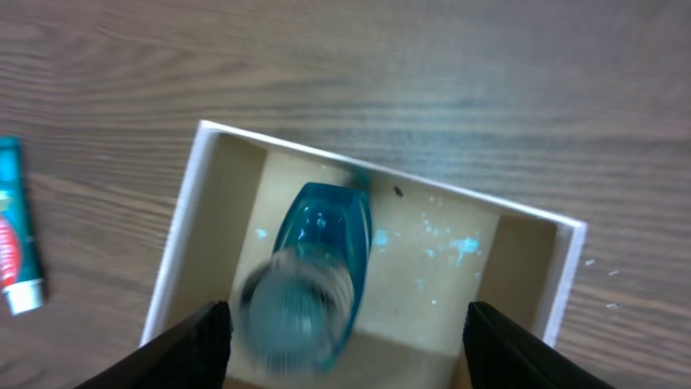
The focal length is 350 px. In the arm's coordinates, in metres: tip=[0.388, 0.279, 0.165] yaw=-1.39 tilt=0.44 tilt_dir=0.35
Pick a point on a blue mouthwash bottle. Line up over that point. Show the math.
Blue mouthwash bottle: at (296, 306)
Spot straight below the gripper: (360, 240)
Gap right in the image: about -0.021 m
Gap up in the image: about -0.008 m
Image right, in the arm's axes = (cos(yaw), sin(yaw)) = (cos(-1.39), sin(-1.39)) = (0.180, -0.984)
Image up, in the arm's axes = (-sin(yaw), cos(yaw)) = (0.984, 0.180)
Move = gap right * image right + gap up * image up = -0.021 * (0.180, -0.984) + (-0.008) * (0.984, 0.180) = (-0.012, 0.019) m
New position = tip + move = (0.388, 0.279) + (-0.012, 0.019) = (0.376, 0.298) m
Distance to move = sqrt((-0.012)^2 + 0.019^2) = 0.022 m
Lined up before moving (within 0.02 m)? 0.022 >= 0.02, so no
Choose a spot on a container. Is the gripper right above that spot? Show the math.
Container: at (469, 246)
Spot straight below the gripper: (360, 240)
Gap right in the image: about 0.080 m
Gap up in the image: about -0.002 m
Image right, in the arm's axes = (cos(yaw), sin(yaw)) = (cos(-1.39), sin(-1.39)) = (0.180, -0.984)
Image up, in the arm's axes = (-sin(yaw), cos(yaw)) = (0.984, 0.180)
Move = gap right * image right + gap up * image up = 0.080 * (0.180, -0.984) + (-0.002) * (0.984, 0.180) = (0.012, -0.079) m
New position = tip + move = (0.388, 0.279) + (0.012, -0.079) = (0.400, 0.200) m
Distance to move = sqrt(0.012^2 + (-0.079)^2) = 0.080 m
Lined up (within 0.02 m)? 0.080 >= 0.02, so no
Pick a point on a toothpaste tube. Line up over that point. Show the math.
Toothpaste tube: at (19, 275)
Spot straight below the gripper: (360, 240)
Gap right in the image: about -0.268 m
Gap up in the image: about -0.031 m
Image right, in the arm's axes = (cos(yaw), sin(yaw)) = (cos(-1.39), sin(-1.39)) = (0.180, -0.984)
Image up, in the arm's axes = (-sin(yaw), cos(yaw)) = (0.984, 0.180)
Move = gap right * image right + gap up * image up = -0.268 * (0.180, -0.984) + (-0.031) * (0.984, 0.180) = (-0.079, 0.258) m
New position = tip + move = (0.388, 0.279) + (-0.079, 0.258) = (0.309, 0.537) m
Distance to move = sqrt((-0.079)^2 + 0.258^2) = 0.270 m
Lined up before moving (within 0.02 m)? 0.270 >= 0.02, so no
